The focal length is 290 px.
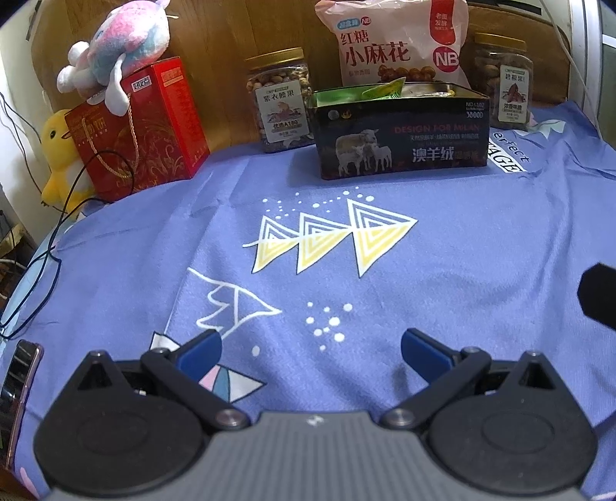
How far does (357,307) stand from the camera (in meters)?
0.186

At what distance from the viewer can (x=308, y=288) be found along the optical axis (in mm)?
203

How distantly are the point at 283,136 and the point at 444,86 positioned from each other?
248 millimetres

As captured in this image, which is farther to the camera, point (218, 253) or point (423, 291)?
point (218, 253)

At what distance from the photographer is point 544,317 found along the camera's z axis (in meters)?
0.143

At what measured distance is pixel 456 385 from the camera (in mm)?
69

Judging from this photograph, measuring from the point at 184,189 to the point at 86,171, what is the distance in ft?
0.834

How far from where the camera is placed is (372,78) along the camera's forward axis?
1.161ft

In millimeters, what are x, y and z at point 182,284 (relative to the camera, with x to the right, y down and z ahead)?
(-112, 18, 222)

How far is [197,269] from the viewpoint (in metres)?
0.232

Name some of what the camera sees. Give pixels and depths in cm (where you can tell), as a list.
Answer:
- red gift box (143,127): 34.3 cm
- phone (19,378)
- black cable (50,247)
- plush toy (116,50)
- dark tin box (400,139): 26.8 cm
- pink snack bag (397,46): 31.0 cm

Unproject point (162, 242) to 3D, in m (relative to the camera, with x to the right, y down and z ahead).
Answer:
(-0.165, -0.022, 0.278)

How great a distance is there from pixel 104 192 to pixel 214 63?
30.3 centimetres

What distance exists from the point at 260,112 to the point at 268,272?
0.265m

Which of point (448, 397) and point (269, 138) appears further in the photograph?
point (269, 138)

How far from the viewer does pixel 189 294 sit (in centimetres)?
21.4

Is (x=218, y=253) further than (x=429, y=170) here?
No

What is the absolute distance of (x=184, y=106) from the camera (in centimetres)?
37.5
